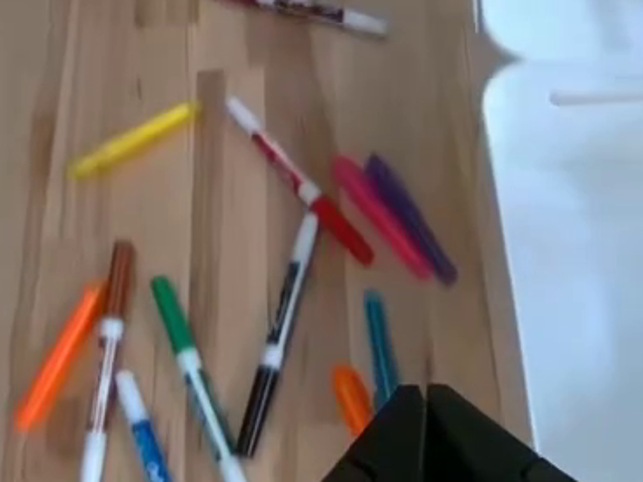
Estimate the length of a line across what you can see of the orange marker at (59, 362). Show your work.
True size: about 8.5 cm
Opposite edges: (21, 431), (102, 286)
Apparent size = sqrt((102 - 21)^2 + (431 - 286)^2) = 166 px
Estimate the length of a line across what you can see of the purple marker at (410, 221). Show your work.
True size: about 8.9 cm
Opposite edges: (371, 157), (449, 283)
Apparent size = sqrt((449 - 371)^2 + (283 - 157)^2) = 148 px
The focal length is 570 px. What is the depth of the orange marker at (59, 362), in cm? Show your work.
Depth = focal length * true size / apparent size = 570 * 8.5 / 166 = 29.2 cm
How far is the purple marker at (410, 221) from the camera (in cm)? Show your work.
Depth = focal length * true size / apparent size = 570 * 8.9 / 148 = 34.3 cm
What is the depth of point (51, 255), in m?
0.324
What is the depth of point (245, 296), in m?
0.314
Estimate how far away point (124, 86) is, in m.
0.359
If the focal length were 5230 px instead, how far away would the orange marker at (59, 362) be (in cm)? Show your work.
Depth = focal length * true size / apparent size = 5230 * 8.5 / 166 = 267.8 cm
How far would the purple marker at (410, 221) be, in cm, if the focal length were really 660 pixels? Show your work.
Depth = focal length * true size / apparent size = 660 * 8.9 / 148 = 39.7 cm
